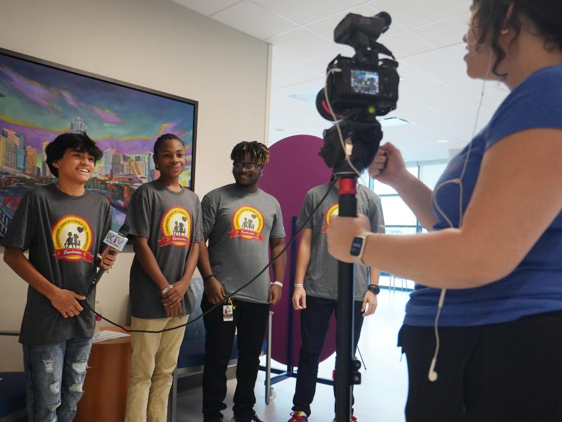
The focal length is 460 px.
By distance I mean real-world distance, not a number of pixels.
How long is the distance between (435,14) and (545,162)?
11.0 feet

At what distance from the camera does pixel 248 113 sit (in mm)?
3944

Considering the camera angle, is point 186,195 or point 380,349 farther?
point 380,349

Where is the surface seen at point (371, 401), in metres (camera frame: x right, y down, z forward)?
(0.61, 1.28, 3.07)

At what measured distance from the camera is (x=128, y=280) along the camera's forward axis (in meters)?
3.05

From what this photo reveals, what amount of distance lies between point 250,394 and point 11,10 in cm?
256

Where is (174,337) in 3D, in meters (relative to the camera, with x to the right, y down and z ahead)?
(-0.54, 0.65, 2.32)

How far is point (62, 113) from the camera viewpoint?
8.96 feet

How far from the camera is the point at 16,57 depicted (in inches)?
99.8

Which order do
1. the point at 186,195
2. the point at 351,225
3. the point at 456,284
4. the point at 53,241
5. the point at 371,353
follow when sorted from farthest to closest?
1. the point at 371,353
2. the point at 186,195
3. the point at 53,241
4. the point at 351,225
5. the point at 456,284

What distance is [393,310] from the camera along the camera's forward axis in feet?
23.1

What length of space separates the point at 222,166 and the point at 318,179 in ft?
2.60

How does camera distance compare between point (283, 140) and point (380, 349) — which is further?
point (380, 349)

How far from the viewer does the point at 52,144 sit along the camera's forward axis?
6.92ft

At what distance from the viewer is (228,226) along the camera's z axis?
103 inches

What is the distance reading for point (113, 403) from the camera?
7.63ft

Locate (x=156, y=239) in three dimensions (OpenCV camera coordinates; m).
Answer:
(-0.64, 0.14, 2.32)

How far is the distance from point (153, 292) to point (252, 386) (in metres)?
0.83

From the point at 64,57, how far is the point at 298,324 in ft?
7.95

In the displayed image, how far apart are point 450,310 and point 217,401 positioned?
205 centimetres

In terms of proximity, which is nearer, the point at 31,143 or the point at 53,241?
the point at 53,241

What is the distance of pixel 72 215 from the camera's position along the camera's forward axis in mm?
1997

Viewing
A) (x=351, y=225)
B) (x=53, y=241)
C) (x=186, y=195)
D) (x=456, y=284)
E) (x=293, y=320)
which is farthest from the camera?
(x=293, y=320)
